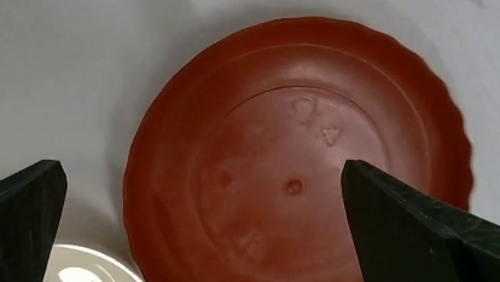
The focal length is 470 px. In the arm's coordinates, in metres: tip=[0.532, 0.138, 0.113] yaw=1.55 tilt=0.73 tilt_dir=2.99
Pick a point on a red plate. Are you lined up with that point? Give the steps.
Red plate: at (242, 243)
Spot straight below the gripper: (188, 123)
Gap right in the image ≈ 0.027 m
Gap up in the image ≈ -0.065 m
Image right, in the arm's axes = (cos(yaw), sin(yaw)) = (cos(1.55), sin(1.55)) = (0.021, 1.000)
Image up, in the arm's axes = (-sin(yaw), cos(yaw)) = (-1.000, 0.021)
Move = gap right × image right + gap up × image up = 0.027 × (0.021, 1.000) + (-0.065) × (-1.000, 0.021) = (0.066, 0.026) m
New position = tip + move = (0.532, 0.138) + (0.066, 0.026) = (0.598, 0.164) m
Length of the move = √(0.066² + 0.026²) = 0.071 m
Lined up (within 0.02 m)? 0.071 ≥ 0.02, so no
